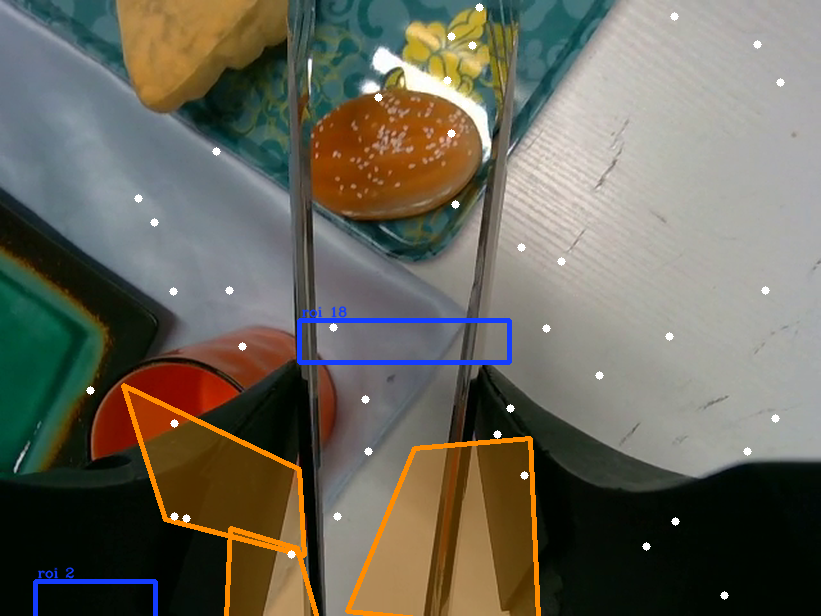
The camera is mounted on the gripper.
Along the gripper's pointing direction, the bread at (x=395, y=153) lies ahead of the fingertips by 0.099 m.
